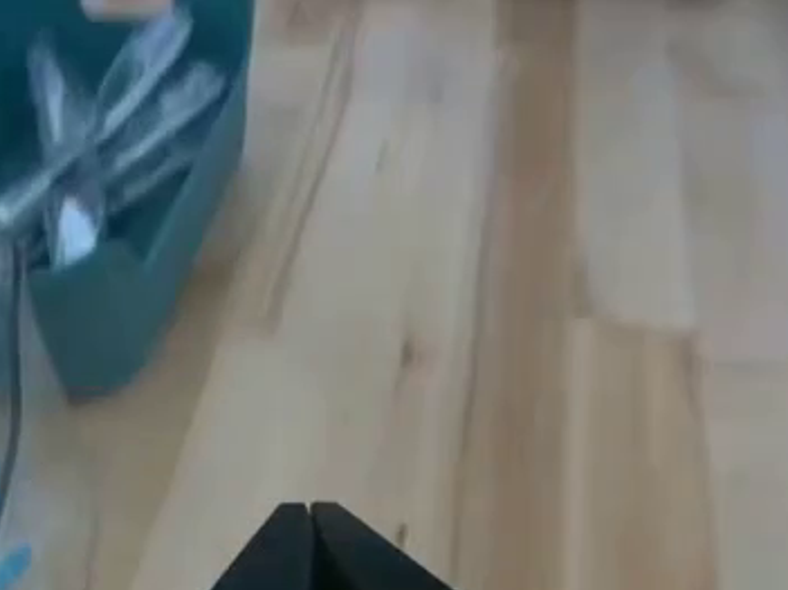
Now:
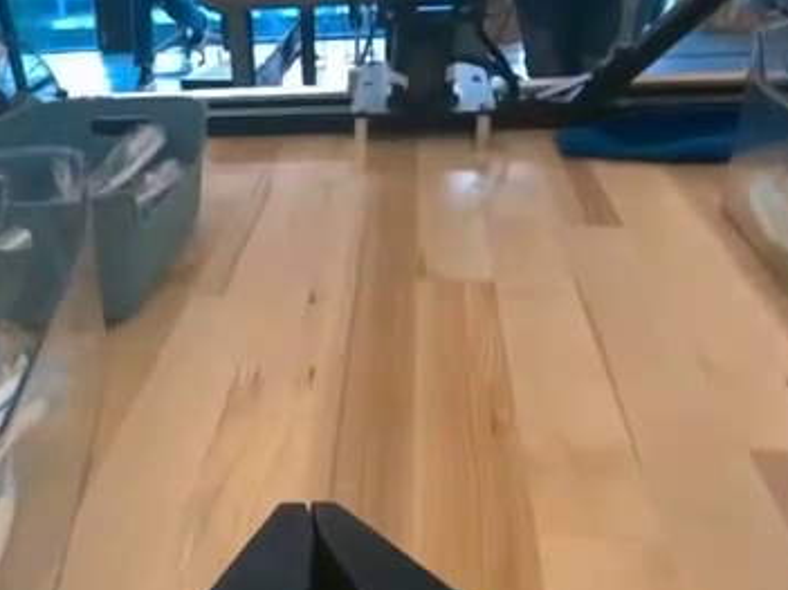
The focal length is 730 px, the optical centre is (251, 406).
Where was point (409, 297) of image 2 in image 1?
[558, 366]
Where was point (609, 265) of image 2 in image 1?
out of view
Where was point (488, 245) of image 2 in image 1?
[688, 245]
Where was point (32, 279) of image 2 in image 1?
out of view
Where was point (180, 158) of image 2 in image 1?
[217, 59]
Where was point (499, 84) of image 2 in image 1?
out of view
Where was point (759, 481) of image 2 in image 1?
out of view
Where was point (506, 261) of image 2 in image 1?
[717, 288]
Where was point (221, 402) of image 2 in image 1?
out of view
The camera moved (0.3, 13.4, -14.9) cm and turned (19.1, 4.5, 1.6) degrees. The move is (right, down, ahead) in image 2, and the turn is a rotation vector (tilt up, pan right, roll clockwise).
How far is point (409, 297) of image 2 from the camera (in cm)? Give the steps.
Same point in image 1: (558, 366)
Lens distortion: small
Without the rotation = (558, 366) rotated by (-19.1, -4.5, -1.6) degrees = (504, 604)
Shift in y = 604 - 297 = 307 px
Pixels from centre = 604 - 406 = 198 px
Depth = (focal length × move down - pixels from centre × move ahead) / shift = (730 × 13.4 - 198 × (-14.9)) / 307 = (9782 - (-2950.2)) / 307 = 12732.2 / 307 = 41.5 cm
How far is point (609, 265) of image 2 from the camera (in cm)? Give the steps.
Same point in image 1: out of view, so can't triangulate
Depth by eye ≈ 43.0 cm
